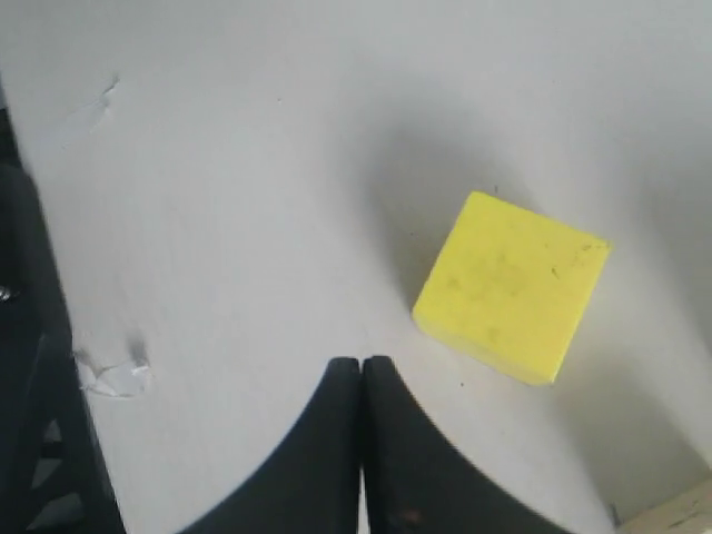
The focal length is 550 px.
**hey which is further back, the yellow cube at 512,284 or the white shred at 111,373
A. the white shred
B. the yellow cube**
A

**hey which is further back, pixel 208,349 or pixel 416,407
A. pixel 208,349
B. pixel 416,407**
A

**What is the depth value of pixel 656,29?
A. 22 inches
B. 12 inches**
B

**In this picture, how far from the camera is pixel 414,346?
A. 21 inches
B. 11 inches
C. 6 inches**
B

**Compute the depth of pixel 607,80 in camera coordinates.
A. 3 inches
B. 12 inches
C. 25 inches
D. 5 inches**
B

**Distance, the yellow cube at 512,284 to the white shred at 111,373?
A. 1 inch
B. 3 inches
C. 5 inches
D. 9 inches**
D

**depth from camera for pixel 196,244
A. 13 inches
B. 3 inches
C. 6 inches**
A

